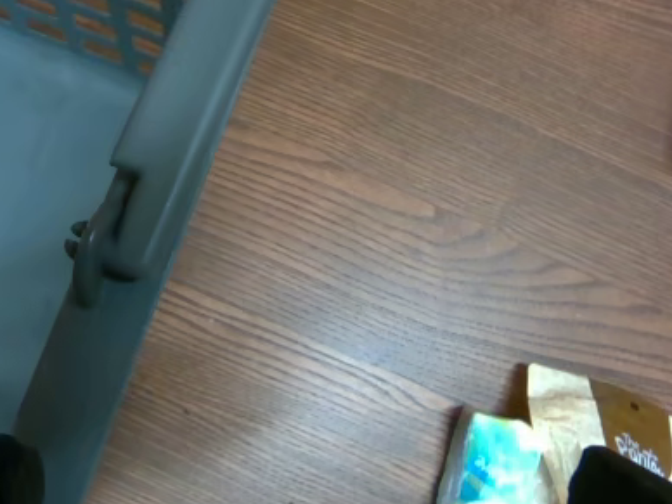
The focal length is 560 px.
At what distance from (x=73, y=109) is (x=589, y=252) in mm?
383

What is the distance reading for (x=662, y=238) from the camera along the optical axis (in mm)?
441

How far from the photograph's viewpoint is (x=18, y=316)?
0.347 metres

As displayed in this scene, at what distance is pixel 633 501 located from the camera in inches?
3.16

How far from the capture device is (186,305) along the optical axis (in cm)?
36.9

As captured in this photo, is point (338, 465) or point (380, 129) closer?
point (338, 465)

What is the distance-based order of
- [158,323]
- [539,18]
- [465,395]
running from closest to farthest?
[158,323] < [465,395] < [539,18]

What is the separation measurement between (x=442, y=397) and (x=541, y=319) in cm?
9.3

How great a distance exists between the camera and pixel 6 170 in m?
0.361

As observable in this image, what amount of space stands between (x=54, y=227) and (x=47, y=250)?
0.051 ft

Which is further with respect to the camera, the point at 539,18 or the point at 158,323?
the point at 539,18

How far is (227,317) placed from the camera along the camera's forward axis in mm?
373

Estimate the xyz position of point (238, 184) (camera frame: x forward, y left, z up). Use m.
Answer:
(0.390, 0.068, 0.047)

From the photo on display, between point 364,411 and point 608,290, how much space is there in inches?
8.02

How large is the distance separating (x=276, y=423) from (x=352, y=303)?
0.313 ft

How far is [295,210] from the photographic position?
394 millimetres

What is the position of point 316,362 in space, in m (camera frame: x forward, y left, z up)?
(0.378, 0.014, -0.075)

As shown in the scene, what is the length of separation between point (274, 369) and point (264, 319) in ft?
0.112

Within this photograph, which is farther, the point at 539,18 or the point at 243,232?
the point at 539,18

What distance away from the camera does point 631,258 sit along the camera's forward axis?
17.07 inches

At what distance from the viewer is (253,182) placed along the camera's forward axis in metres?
0.392

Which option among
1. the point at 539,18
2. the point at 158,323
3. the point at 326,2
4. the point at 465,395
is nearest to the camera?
the point at 158,323

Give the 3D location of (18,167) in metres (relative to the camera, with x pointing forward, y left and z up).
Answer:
(0.363, 0.212, 0.057)
